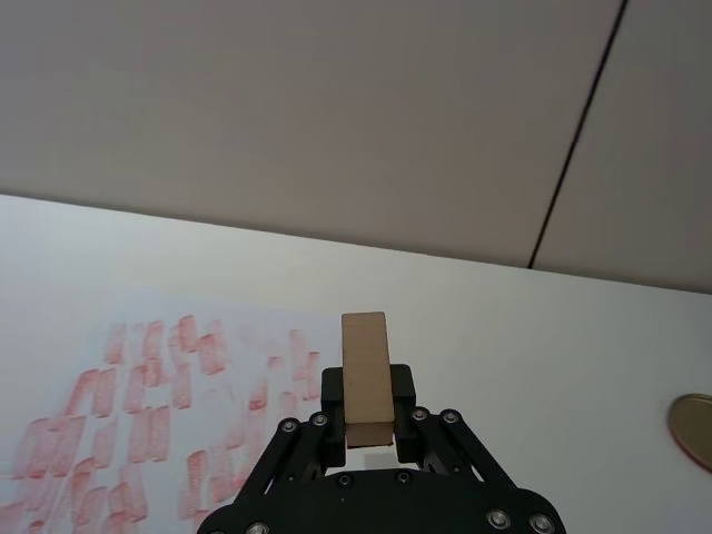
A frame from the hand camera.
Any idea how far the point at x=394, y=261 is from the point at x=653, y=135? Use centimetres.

23.7 centimeters

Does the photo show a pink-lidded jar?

no

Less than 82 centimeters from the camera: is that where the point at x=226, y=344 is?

yes

